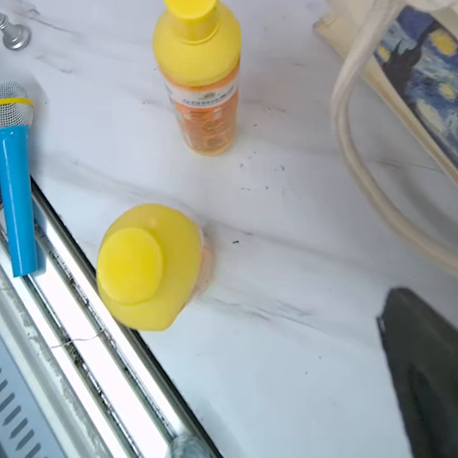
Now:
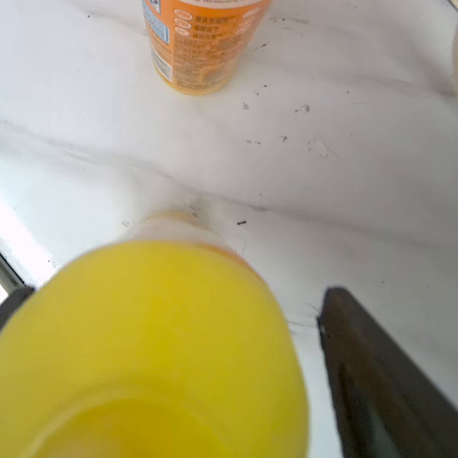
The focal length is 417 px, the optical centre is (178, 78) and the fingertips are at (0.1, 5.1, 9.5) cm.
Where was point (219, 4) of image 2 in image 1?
[198, 106]
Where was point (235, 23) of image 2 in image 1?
[211, 114]
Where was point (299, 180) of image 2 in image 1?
[275, 216]
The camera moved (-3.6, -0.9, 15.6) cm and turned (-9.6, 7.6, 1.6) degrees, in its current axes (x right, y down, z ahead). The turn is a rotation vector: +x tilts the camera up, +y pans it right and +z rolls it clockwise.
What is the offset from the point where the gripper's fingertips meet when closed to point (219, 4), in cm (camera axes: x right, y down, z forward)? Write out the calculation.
In image 1: (198, 106)
Lens distortion: small
Without the rotation = (198, 106) rotated by (9.6, -7.6, -1.6) degrees = (142, 36)
Parallax in x = 142 - 219 = -77 px
Pixels from centre = 142 - 178 = -36 px
Depth = (focal length * move right - pixels from centre * move ahead) / parallax = (417 * (-3.6) - (-36) * 15.6) / (-77) = (-1501.2 - (-561.6)) / (-77) = -939.6 / (-77) = 12.2 cm
Right of the camera ≈ 1.2 cm
Down from the camera ≈ -2.0 cm
From the fingertips = (right, down, depth) - fingertips = (1.2, -2.0, 12.2) - (0.1, 5.1, 9.5) = (1.1, -7.1, 2.7) cm
Is that point where the fingertips would close? no
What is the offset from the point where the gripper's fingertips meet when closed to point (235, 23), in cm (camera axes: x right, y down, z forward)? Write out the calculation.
In image 1: (211, 114)
Lens distortion: small
Without the rotation = (211, 114) rotated by (9.6, -7.6, -1.6) degrees = (155, 44)
Parallax in x = 155 - 235 = -80 px
Pixels from centre = 155 - 178 = -23 px
Depth = (focal length * move right - pixels from centre * move ahead) / parallax = (417 * (-3.6) - (-23) * 15.6) / (-80) = (-1501.2 - (-358.8)) / (-80) = -1142.4 / (-80) = 14.3 cm
Right of the camera = (x - centre x) * depth / focal length = (235 - 178) * 14.3 / 417 = 2.0 cm
Down from the camera = (y - centre y) * depth / focal length = (23 - 78) * 14.3 / 417 = -1.9 cm
From the fingertips = (right, down, depth) - fingertips = (2.0, -1.9, 14.3) - (0.1, 5.1, 9.5) = (1.9, -7.0, 4.8) cm
Is that point where the fingertips would close? no
